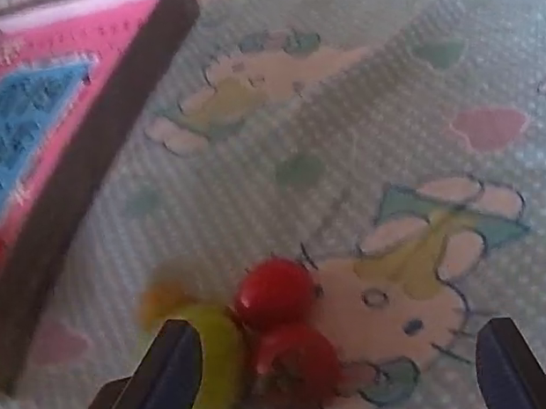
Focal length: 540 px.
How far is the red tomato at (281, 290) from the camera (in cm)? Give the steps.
True span ~ 3.2 cm
Opposite edges: (232, 305), (314, 281)
Span in the image = sqrt((314 - 232)**2 + (305 - 281)**2) = 85 px
Depth = focal length * true span / span in the image = 540 * 3.2 / 85 = 20.3 cm
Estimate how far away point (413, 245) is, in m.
0.21
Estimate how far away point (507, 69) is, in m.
0.27
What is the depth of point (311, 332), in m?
0.18
